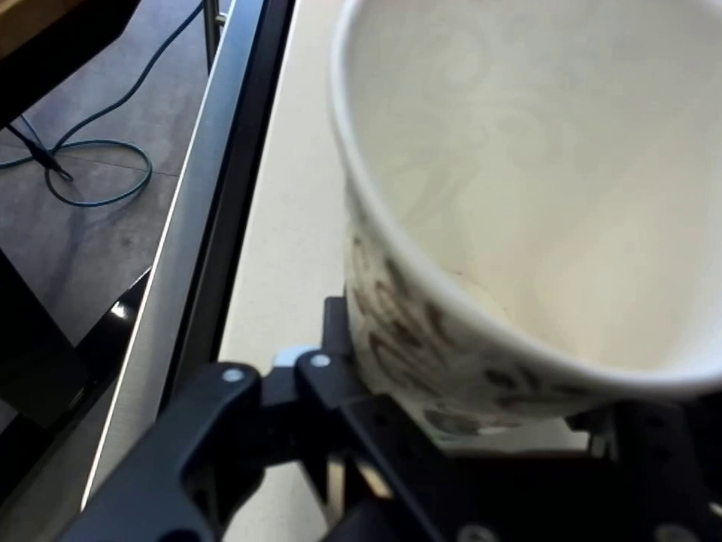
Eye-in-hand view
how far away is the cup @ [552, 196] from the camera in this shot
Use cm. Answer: The camera is 14.8cm from the cup @ [552, 196].
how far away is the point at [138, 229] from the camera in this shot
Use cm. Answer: The camera is 110.7cm from the point at [138, 229].
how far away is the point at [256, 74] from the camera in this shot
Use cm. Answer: The camera is 30.2cm from the point at [256, 74].
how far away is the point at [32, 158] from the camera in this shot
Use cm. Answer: The camera is 113.5cm from the point at [32, 158].
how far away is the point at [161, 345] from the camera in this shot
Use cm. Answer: The camera is 22.0cm from the point at [161, 345].
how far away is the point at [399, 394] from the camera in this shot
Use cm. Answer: The camera is 12.1cm from the point at [399, 394].
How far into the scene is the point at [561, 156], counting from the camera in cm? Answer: 13.9cm, roughly.
